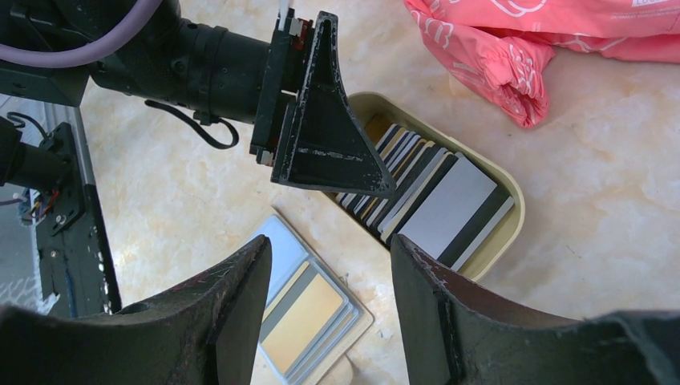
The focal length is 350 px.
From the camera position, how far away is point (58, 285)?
47.2 cm

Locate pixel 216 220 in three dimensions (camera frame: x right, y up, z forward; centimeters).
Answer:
(-14.2, -2.9, 39.9)

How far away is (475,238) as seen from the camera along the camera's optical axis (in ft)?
0.86

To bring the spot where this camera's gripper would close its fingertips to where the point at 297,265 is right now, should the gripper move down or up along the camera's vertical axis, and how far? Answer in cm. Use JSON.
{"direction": "down", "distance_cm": 4.6}

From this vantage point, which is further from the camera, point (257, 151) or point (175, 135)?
point (175, 135)

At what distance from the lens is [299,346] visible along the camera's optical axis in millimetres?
300

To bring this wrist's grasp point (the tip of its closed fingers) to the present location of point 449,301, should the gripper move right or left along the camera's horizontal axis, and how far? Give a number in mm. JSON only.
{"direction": "right", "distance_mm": 29}

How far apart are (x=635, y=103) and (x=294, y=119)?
0.860ft

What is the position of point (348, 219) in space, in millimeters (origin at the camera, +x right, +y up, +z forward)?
(8, -23, 332)

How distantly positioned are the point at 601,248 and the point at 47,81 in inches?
14.68

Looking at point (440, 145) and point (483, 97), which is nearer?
point (440, 145)

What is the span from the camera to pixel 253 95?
19.9cm

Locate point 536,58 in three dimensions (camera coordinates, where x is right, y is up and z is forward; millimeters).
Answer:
(144, 100, 251)

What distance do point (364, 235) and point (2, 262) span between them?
0.61 meters

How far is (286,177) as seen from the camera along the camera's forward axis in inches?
8.18

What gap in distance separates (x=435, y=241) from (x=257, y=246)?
17.6 centimetres

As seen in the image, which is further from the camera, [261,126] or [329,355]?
[329,355]

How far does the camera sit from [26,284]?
0.50m

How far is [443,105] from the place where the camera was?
32.4 cm

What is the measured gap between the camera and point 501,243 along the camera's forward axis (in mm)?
241

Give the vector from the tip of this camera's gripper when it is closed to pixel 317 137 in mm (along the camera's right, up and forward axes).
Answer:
(-9, 54, 55)

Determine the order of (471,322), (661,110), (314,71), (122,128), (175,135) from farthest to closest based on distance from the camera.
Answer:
(122,128)
(175,135)
(661,110)
(314,71)
(471,322)

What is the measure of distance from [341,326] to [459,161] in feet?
0.55

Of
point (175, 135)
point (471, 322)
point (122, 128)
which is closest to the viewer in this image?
point (471, 322)

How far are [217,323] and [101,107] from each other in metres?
0.63

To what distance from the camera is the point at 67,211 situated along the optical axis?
50.6cm

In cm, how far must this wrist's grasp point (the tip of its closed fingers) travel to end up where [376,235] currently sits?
14.1
